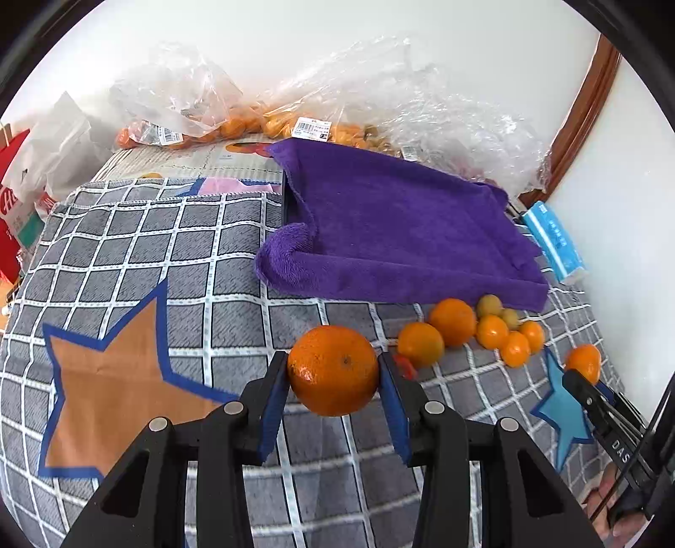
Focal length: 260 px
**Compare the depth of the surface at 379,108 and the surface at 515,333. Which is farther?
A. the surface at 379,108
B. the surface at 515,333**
A

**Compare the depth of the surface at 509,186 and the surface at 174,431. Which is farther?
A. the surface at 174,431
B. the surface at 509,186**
B

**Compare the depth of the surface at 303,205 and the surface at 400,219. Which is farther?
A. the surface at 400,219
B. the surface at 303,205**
A

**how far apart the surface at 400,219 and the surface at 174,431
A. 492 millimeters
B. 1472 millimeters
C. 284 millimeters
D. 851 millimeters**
C

